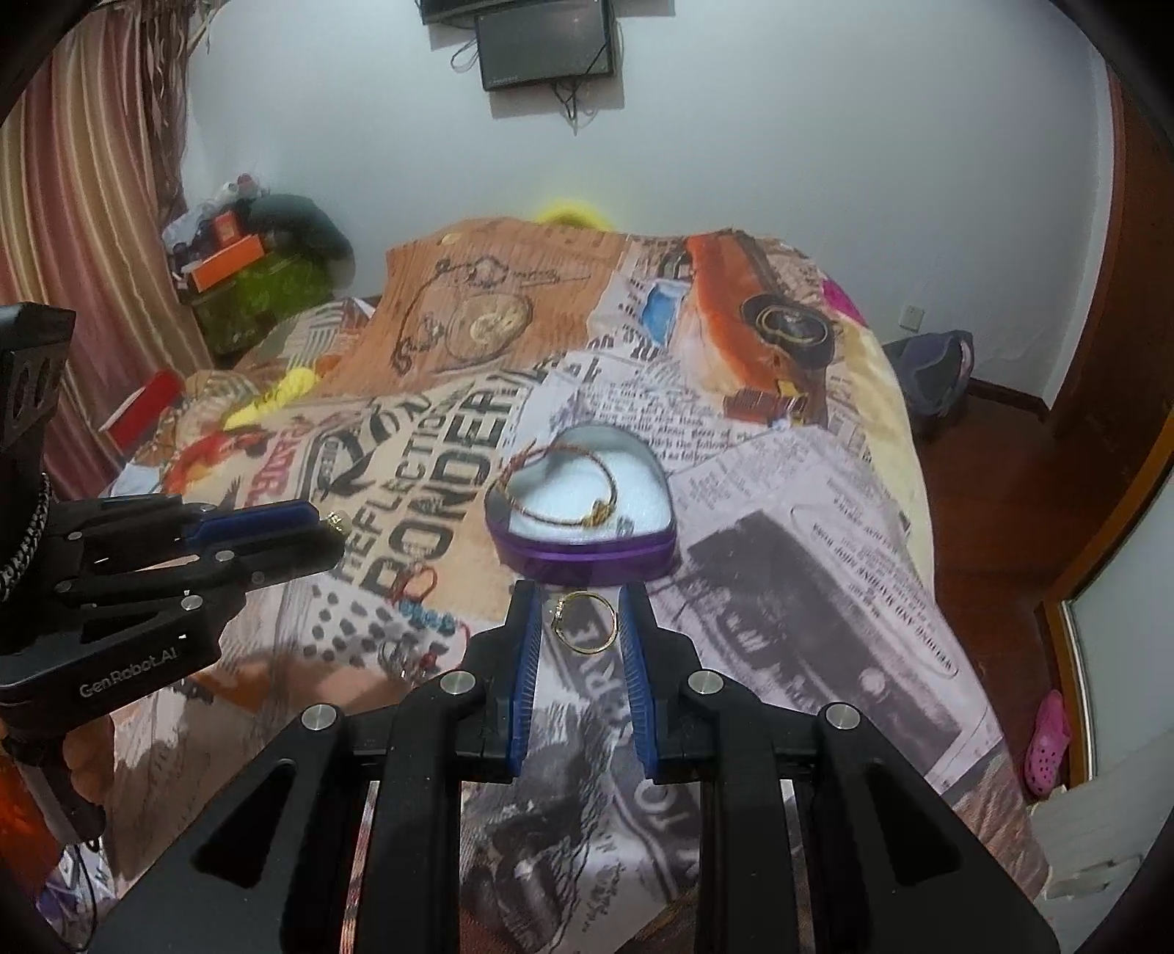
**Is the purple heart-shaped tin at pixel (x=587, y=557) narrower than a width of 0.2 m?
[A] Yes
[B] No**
[A]

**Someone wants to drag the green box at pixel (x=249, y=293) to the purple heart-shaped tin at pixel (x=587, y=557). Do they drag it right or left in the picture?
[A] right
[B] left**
[A]

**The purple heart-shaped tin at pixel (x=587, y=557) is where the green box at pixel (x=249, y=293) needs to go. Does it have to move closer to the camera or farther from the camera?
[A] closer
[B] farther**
[A]

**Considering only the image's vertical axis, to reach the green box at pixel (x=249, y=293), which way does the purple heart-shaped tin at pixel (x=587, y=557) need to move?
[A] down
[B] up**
[B]

